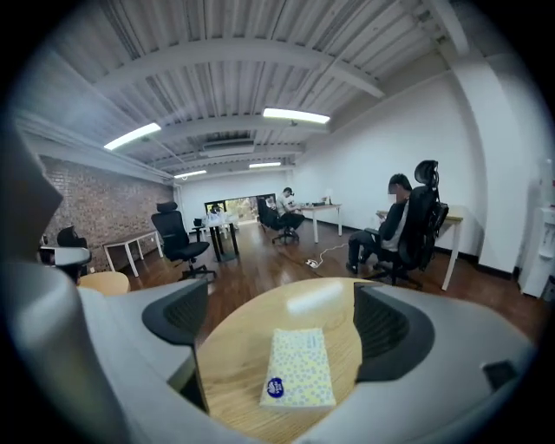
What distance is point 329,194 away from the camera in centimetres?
293.0

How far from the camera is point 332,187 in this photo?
348.8 cm

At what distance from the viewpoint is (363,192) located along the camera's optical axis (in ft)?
8.39

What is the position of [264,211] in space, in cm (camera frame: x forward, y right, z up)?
(261.0, -29.3, 19.8)

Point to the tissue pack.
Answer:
(300, 369)

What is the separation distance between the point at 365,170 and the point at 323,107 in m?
1.65

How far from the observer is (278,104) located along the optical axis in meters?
2.11

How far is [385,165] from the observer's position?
192.3cm

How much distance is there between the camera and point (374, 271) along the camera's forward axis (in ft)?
4.63

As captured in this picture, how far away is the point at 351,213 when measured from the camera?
3.02m

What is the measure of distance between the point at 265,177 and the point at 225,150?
2.26m

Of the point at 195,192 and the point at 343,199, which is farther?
the point at 195,192

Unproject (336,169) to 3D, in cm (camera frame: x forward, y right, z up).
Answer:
(317.0, 153.4, 136.0)

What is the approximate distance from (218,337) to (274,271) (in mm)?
1613

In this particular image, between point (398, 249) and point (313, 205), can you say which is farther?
point (313, 205)

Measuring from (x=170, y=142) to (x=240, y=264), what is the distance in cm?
352.3

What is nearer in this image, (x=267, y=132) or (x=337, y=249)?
(x=337, y=249)

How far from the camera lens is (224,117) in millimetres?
2182
